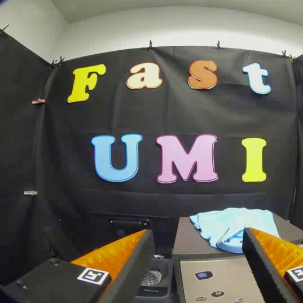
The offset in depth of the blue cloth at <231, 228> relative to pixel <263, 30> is -519 mm.
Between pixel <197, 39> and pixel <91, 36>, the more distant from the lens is pixel <91, 36>.
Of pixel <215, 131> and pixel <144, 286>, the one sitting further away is pixel <215, 131>.
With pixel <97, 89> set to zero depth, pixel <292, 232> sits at -801 mm.
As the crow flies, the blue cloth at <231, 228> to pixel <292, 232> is 193 mm.
